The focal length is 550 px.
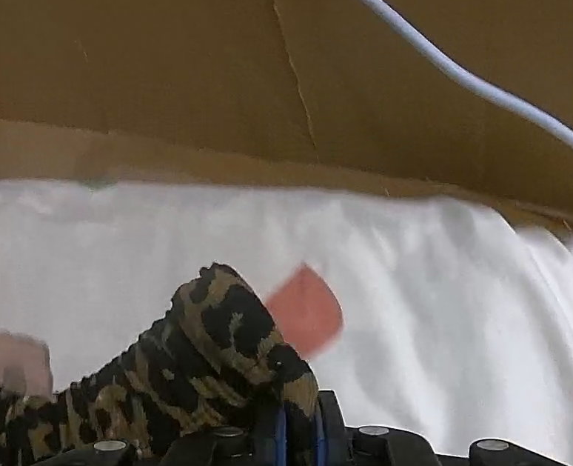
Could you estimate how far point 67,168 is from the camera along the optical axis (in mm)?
455

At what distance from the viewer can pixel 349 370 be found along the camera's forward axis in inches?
10.34

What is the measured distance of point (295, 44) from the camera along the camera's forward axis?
321 mm

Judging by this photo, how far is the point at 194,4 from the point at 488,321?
264 mm

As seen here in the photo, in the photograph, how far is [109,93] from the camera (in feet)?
1.46

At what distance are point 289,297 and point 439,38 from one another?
0.16 meters

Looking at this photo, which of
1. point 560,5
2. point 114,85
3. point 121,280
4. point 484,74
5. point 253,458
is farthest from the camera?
point 114,85

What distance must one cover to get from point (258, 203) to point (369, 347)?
130 mm

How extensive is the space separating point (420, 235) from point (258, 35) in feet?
0.52

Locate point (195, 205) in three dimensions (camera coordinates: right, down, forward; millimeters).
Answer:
(-61, -19, 368)

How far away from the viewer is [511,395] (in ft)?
0.76

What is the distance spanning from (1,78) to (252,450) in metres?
0.54

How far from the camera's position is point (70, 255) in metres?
0.36

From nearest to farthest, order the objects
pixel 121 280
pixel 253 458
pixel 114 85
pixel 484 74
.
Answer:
pixel 253 458
pixel 484 74
pixel 121 280
pixel 114 85

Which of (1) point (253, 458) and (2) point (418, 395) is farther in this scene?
(2) point (418, 395)

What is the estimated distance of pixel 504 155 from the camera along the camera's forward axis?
0.30 m

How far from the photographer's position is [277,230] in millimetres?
334

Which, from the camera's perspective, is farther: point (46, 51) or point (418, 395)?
point (46, 51)

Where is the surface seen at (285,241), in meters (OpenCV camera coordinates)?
(-0.001, 0.005, 0.328)

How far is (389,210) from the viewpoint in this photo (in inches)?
12.68

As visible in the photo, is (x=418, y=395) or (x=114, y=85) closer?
(x=418, y=395)

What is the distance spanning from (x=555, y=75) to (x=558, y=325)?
4.91 inches

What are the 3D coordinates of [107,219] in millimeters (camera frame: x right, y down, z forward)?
(-126, -11, 376)
